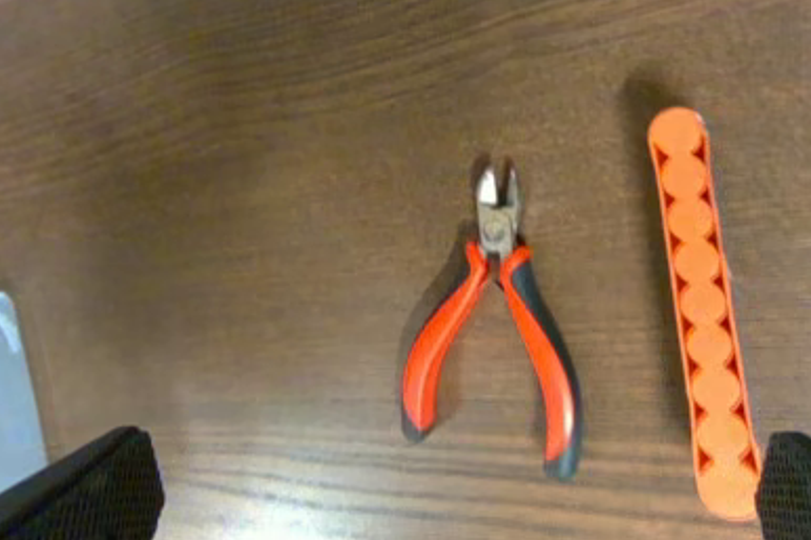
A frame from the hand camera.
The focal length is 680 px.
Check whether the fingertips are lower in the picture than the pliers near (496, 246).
yes
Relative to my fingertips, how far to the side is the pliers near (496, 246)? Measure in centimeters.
1.5 to the right
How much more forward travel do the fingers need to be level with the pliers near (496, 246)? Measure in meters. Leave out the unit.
0.143
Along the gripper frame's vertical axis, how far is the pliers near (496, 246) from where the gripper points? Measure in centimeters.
3.9 down
